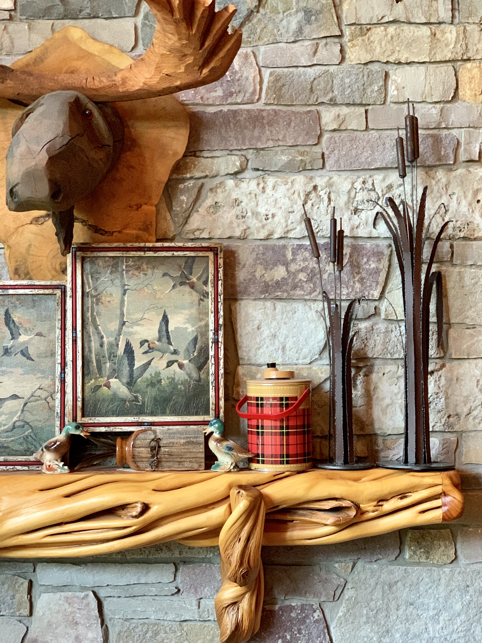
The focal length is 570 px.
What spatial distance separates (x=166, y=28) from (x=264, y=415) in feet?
2.62

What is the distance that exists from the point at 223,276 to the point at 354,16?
745 millimetres

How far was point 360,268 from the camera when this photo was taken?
1401 mm

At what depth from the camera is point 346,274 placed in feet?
4.59

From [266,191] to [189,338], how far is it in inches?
16.3

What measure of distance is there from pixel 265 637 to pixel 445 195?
1143 millimetres

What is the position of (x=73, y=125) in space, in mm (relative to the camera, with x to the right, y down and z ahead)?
(-343, -401, 1159)

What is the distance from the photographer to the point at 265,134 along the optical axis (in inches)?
55.7

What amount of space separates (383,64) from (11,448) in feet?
4.31

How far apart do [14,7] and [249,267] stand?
89 centimetres

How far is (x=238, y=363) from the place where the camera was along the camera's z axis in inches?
54.4

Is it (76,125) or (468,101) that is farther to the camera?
(468,101)

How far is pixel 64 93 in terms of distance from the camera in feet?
3.94

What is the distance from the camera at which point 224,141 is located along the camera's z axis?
4.64 ft

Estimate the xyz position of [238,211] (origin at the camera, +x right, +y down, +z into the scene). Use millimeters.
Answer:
(-7, -273, 1401)

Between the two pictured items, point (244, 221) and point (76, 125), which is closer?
point (76, 125)

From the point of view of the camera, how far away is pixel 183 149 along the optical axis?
139 cm

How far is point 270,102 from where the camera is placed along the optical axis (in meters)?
1.42

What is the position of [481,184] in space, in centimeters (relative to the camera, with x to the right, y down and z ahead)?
(60, -34, 141)

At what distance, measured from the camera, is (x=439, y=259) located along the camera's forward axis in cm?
140
